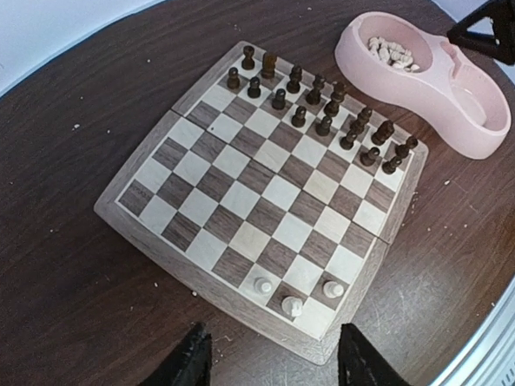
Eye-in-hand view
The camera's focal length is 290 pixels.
### Tell me whether the chessboard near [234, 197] is left or right of the end effector.
(a) left (b) right
(a)

### Give the straight-line distance between the cream-white pawn near [263, 286] and the tool tip.
(a) 9.0 centimeters (b) 2.3 centimeters (c) 4.5 centimeters (d) 17.6 centimeters
(d)

### Check the distance from my fingertips to the white pawn near [333, 290].
(a) 8.6 centimeters (b) 2.3 centimeters (c) 16.9 centimeters (d) 4.4 centimeters
(c)

### Where is the pink double bowl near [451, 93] left-right relative to the gripper fingers, and how far?
(a) 24.3 centimeters right (b) 24.3 centimeters left
(a)

### What distance along the pointing axis separates the jaws from the chessboard?
(a) 19.7 centimeters (b) 10.0 centimeters (c) 5.1 centimeters
(a)

### How much do I need to move up or down, in my own frame, to center the gripper on the pink double bowl?
(a) 6.5 centimeters down (b) 6.5 centimeters up
(b)

